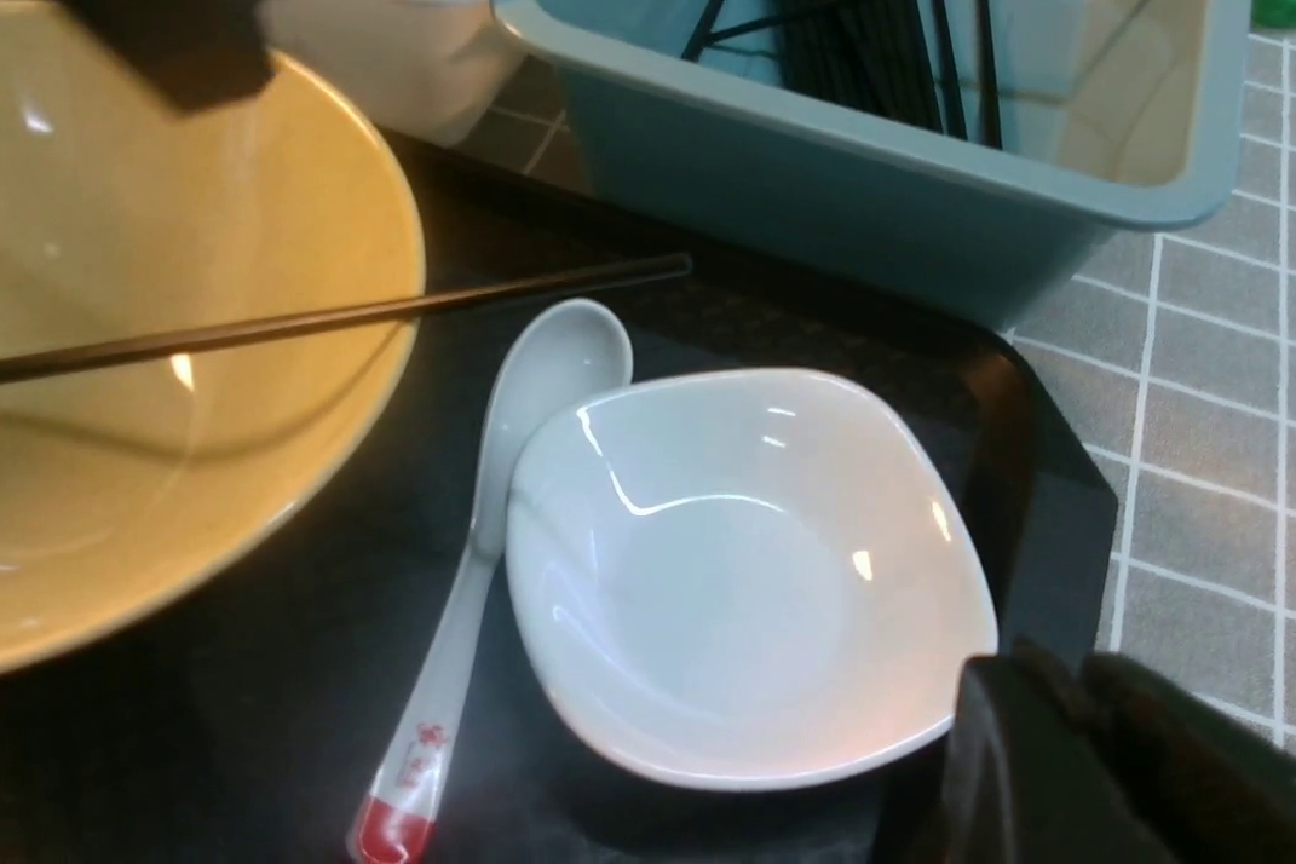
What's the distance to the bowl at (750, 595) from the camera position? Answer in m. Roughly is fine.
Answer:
About 0.32 meters.
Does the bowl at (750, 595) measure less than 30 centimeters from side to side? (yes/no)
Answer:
Yes.
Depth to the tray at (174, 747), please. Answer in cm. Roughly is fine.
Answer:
It's 29 centimeters away.
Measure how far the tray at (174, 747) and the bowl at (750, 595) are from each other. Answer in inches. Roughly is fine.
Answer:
~6 inches
